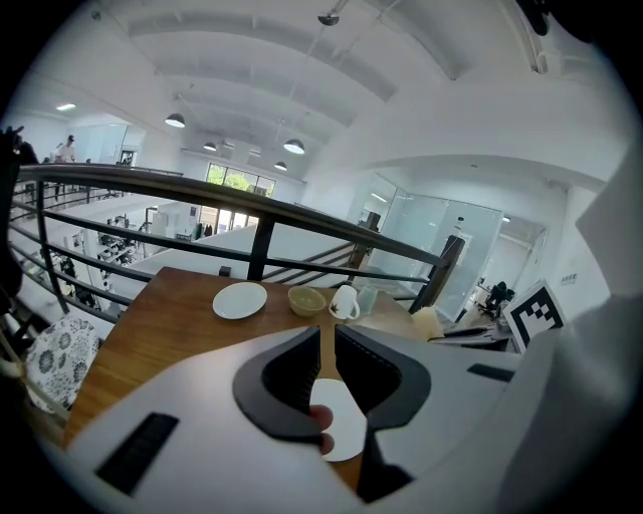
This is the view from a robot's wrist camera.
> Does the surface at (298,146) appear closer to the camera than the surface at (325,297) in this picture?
no
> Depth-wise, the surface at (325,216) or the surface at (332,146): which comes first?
the surface at (325,216)
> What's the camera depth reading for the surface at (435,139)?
approx. 4.4 feet
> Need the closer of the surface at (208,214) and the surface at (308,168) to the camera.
the surface at (208,214)
